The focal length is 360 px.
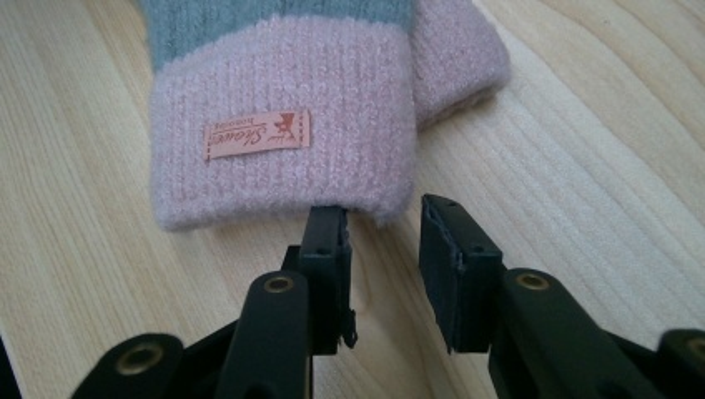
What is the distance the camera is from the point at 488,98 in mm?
122

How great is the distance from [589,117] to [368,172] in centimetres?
7.6

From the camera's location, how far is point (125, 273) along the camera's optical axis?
12.8cm

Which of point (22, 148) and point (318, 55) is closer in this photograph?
point (318, 55)

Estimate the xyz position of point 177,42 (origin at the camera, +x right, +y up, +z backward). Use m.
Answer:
(-0.063, 0.056, -0.129)

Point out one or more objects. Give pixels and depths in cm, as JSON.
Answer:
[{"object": "pink cuff", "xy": [283, 150], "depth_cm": 10.7}]

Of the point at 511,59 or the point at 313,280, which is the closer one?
the point at 313,280

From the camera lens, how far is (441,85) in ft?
0.380

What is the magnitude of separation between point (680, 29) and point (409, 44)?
8.9 cm

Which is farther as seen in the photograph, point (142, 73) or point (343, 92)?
point (142, 73)

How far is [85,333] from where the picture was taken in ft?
0.415

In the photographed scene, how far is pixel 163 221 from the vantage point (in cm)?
11.6

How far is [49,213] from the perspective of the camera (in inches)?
5.37

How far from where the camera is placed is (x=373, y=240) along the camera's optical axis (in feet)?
0.390

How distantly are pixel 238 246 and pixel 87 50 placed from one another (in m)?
0.106

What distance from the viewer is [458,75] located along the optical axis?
116mm

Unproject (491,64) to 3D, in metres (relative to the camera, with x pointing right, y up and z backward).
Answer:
(0.046, 0.044, -0.118)

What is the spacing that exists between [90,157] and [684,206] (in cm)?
20.4
